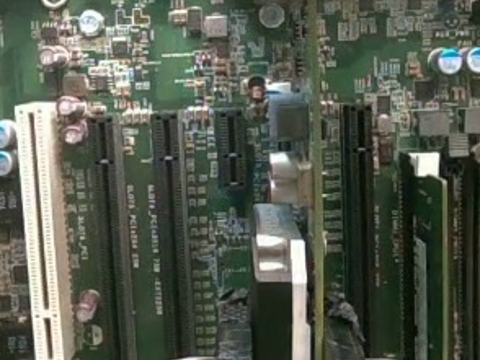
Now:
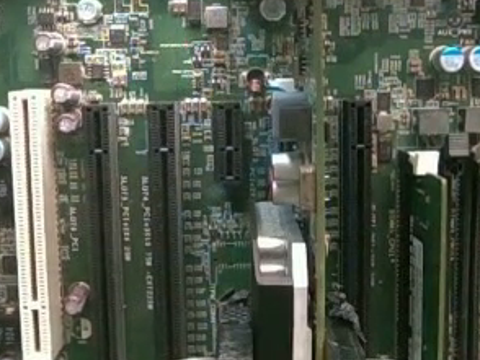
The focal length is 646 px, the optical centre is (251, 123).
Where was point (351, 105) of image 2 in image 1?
[352, 108]
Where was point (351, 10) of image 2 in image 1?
[349, 15]
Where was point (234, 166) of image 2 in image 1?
[238, 173]
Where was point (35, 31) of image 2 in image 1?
[39, 46]
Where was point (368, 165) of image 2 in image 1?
[369, 167]
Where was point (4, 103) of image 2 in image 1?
[10, 117]
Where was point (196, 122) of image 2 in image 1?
[199, 130]
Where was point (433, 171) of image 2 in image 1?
[434, 173]
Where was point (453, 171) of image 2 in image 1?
[454, 172]
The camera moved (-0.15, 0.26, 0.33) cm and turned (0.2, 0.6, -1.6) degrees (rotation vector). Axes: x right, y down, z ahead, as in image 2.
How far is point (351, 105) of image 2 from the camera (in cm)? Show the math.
Same point in image 1: (352, 108)
Lens distortion: small
With the camera's turn undone = (352, 108) rotated by (-0.2, -0.6, 1.6) degrees = (345, 113)
Shift in y = 113 - 105 = 8 px, too small to triangulate
Depth by eye: about 20.6 cm
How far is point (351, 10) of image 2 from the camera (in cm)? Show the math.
Same point in image 1: (349, 15)
Lens distortion: small
With the camera's turn undone = (349, 15) rotated by (-0.2, -0.6, 1.6) degrees = (345, 20)
Shift in y = 20 - 10 = 10 px
Pixels from centre = 20 - 123 = -103 px
Depth = (focal length * move down - pixels from centre * move ahead) / shift = (646 * 0.26 - (-103) * 0.33) / 10 = (167.96 - (-33.99)) / 10 = 201.95 / 10 = 20.2 cm
